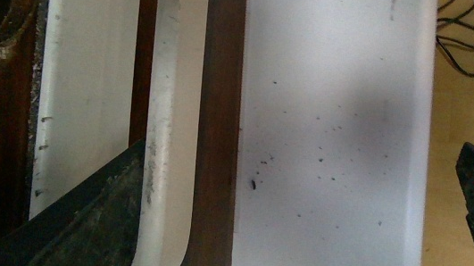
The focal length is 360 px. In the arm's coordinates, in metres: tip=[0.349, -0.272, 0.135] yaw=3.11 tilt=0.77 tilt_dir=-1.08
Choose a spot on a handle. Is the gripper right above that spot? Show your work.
Handle: pixel (174, 91)
Where the gripper would land: (379, 141)
Error right in the image ≈ -0.024 m
Error up in the image ≈ 0.014 m
Image right, in the arm's axes = (cos(yaw), sin(yaw)) = (cos(3.11), sin(3.11)) = (-1.000, 0.032)
Image up, in the arm's axes = (-sin(yaw), cos(yaw)) = (-0.032, -1.000)
Move = error right * image right + error up * image up = -0.024 * (-1.000, 0.032) + 0.014 * (-0.032, -1.000) = (0.024, -0.015) m
Goal = tip + move = (0.349, -0.272) + (0.024, -0.015) = (0.373, -0.287) m
Distance to move = sqrt(0.024^2 + (-0.015)^2) = 0.028 m
Lined up (within 0.02 m)? 0.028 >= 0.02, so no
